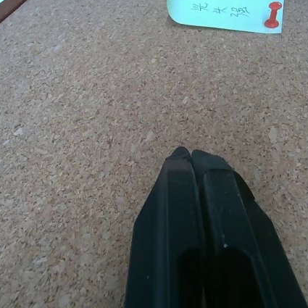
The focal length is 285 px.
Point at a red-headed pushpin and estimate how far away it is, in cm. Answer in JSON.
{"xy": [272, 14], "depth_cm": 15.5}
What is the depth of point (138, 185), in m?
0.104
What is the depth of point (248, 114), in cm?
12.0
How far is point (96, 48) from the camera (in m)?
0.166
